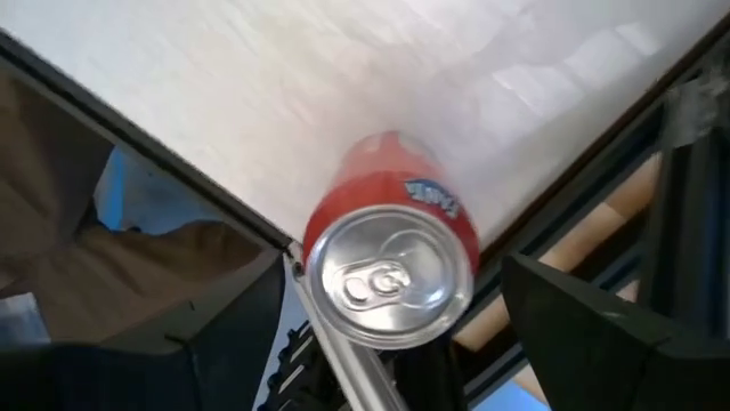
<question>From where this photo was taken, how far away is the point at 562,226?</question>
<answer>approximately 23.3 cm</answer>
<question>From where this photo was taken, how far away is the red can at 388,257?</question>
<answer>approximately 12.6 cm</answer>
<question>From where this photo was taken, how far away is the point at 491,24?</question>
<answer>approximately 20.6 cm</answer>
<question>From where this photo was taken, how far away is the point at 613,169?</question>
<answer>approximately 21.8 cm</answer>
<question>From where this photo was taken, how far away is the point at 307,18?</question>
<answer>approximately 21.5 cm</answer>
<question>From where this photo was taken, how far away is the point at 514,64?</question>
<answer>approximately 21.2 cm</answer>
